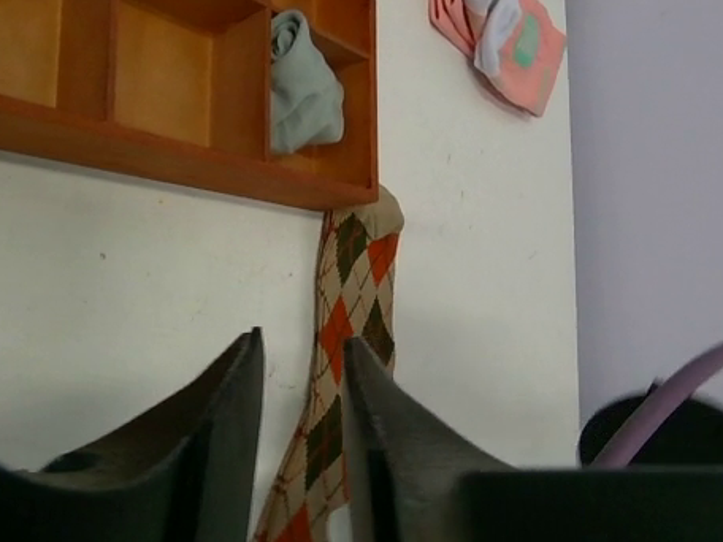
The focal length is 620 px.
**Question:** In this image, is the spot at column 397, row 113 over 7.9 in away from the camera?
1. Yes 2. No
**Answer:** 1

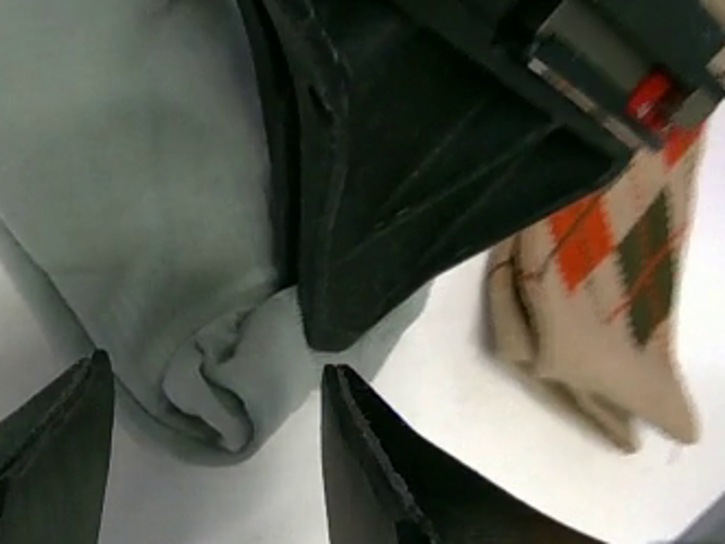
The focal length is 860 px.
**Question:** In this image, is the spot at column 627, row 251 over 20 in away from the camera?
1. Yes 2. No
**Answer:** 2

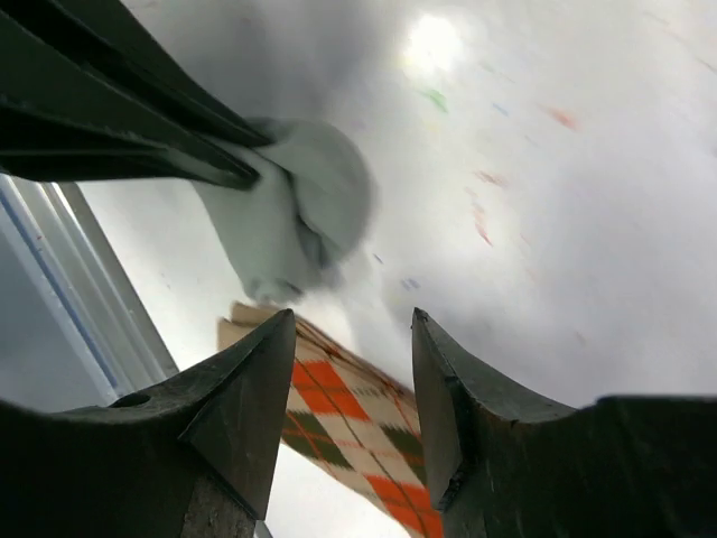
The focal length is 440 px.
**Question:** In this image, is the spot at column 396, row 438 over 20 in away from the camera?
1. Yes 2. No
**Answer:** 2

